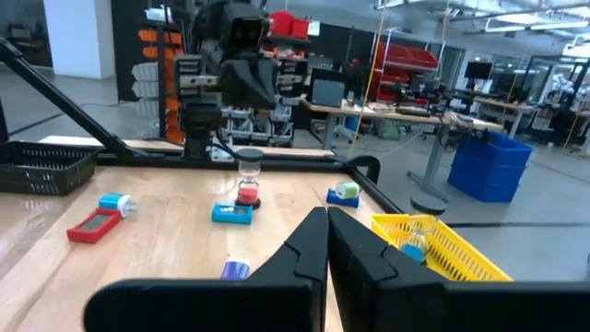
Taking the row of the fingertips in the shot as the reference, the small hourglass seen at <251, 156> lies above it.
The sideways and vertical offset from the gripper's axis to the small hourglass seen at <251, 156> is 8.9 cm to the left and 10.7 cm down.
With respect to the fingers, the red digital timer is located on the left.
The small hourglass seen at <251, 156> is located 41.2 cm from the end effector's fingertips.
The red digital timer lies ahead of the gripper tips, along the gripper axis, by 23.9 cm.
